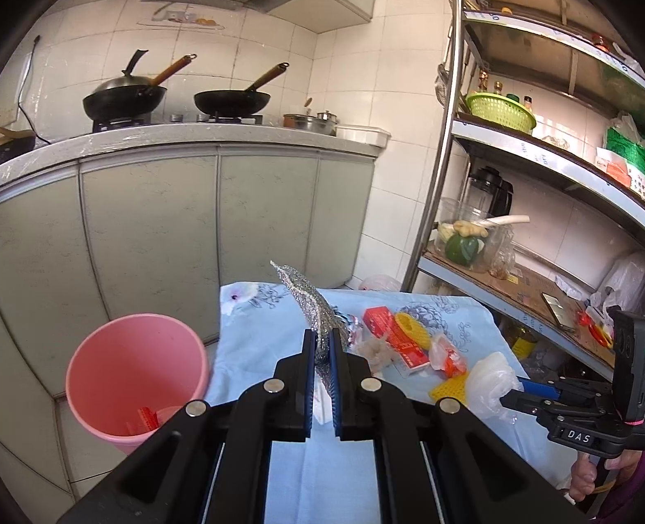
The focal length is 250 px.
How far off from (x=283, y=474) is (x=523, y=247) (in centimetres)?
102.1

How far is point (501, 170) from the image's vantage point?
74.3cm

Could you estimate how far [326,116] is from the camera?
113.4cm

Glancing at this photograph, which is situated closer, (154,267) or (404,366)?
(404,366)

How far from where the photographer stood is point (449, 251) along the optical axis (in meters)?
0.635

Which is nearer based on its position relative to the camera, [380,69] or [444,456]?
[444,456]

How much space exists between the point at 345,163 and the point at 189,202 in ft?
2.147

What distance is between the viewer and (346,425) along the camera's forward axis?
0.211 feet

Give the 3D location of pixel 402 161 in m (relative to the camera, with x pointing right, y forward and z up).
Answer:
(0.360, 1.051, 0.460)

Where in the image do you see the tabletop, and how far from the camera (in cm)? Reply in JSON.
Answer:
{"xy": [283, 466], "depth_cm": 18.8}

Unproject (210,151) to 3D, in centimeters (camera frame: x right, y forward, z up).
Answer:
(-30.6, 60.0, 30.6)

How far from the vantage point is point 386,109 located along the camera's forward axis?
40.35 inches

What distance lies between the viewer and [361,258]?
1.358 m

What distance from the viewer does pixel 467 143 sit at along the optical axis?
1.945 ft

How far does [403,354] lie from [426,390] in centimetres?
6.4

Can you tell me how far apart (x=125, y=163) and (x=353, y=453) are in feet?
2.346

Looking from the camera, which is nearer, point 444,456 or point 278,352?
point 444,456

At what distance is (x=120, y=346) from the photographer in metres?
0.299
